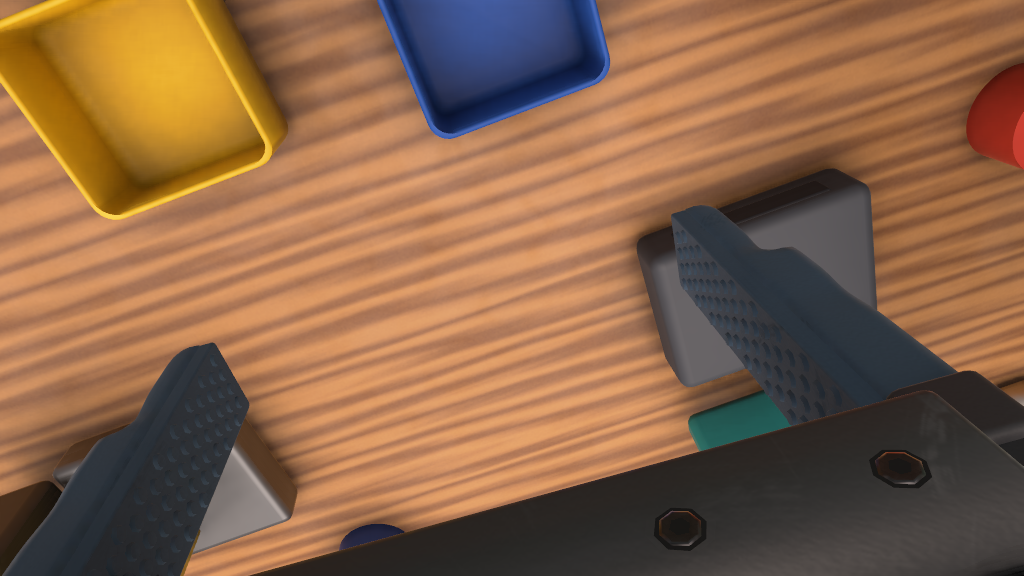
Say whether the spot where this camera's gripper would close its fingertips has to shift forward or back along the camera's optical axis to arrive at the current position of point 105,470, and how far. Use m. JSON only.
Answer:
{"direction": "back", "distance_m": 0.042}

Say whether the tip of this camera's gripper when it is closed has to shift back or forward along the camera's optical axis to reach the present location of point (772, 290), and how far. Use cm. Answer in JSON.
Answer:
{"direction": "back", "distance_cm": 4.4}

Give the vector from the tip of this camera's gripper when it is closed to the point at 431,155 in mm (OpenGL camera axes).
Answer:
(-30, 79, -193)

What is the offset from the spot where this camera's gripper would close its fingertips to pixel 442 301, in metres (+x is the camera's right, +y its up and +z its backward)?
(-0.029, -0.003, -0.236)

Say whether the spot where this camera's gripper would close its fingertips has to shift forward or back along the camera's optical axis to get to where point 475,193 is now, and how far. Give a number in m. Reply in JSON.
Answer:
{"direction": "forward", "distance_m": 0.206}

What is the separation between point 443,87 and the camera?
326 millimetres

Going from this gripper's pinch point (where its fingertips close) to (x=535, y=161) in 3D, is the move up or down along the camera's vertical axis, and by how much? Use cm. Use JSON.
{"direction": "up", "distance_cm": 7.7}

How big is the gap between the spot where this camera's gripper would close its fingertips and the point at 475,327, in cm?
24.9

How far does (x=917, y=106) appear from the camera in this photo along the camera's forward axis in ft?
1.21

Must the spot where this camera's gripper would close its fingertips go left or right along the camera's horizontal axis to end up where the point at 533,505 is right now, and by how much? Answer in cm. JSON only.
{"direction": "right", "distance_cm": 1.6}

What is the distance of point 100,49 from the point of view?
29.8 cm

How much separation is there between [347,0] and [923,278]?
1.322 ft

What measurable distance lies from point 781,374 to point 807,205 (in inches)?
10.88

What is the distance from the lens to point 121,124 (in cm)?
31.5

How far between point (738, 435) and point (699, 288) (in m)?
0.31

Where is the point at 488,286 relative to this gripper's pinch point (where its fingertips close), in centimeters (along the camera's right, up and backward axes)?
(0.0, 0.7, -23.5)

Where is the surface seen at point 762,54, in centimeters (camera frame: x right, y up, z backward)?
(13.7, 12.8, -34.2)

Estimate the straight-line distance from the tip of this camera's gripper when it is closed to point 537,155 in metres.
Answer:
0.22

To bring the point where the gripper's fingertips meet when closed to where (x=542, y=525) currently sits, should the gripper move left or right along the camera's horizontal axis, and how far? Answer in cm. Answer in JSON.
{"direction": "right", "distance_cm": 1.7}

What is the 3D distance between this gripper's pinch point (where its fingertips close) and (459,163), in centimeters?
21.1
